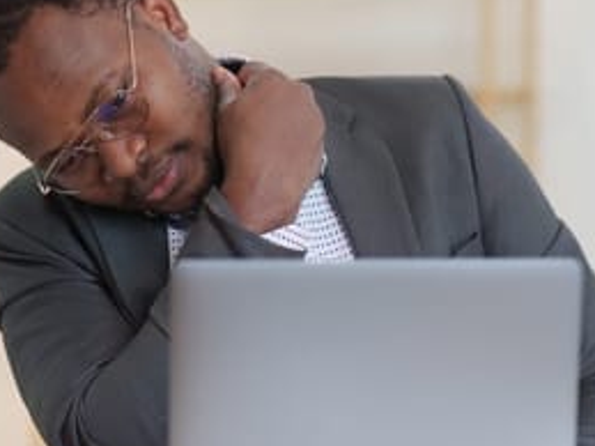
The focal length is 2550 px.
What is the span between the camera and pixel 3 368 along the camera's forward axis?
5584mm

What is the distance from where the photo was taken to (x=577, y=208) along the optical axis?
514cm

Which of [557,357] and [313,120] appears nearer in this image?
[557,357]

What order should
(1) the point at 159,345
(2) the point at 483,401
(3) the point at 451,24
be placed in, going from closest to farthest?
(2) the point at 483,401 < (1) the point at 159,345 < (3) the point at 451,24

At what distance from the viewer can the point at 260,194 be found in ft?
7.30

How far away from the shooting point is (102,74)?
7.44ft

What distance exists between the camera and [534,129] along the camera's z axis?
5.17 metres

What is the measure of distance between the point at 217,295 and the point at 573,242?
866mm

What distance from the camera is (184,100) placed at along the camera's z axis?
7.65 feet

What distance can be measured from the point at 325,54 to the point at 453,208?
291 cm

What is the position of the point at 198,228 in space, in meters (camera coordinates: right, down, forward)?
(-0.08, 0.00, 2.18)

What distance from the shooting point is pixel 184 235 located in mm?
2418

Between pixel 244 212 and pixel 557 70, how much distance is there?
3030 mm

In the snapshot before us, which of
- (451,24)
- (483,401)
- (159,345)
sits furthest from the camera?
(451,24)

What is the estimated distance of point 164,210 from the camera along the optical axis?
2365mm

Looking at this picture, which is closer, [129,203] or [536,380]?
[536,380]

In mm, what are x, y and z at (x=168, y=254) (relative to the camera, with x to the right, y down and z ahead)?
(-121, 29, 2397)

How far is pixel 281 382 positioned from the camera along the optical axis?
5.65ft

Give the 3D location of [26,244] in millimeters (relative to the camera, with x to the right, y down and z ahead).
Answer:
(-258, 21, 2418)

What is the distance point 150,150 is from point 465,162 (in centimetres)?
35

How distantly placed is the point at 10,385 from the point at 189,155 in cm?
335

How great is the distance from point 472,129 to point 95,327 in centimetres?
44
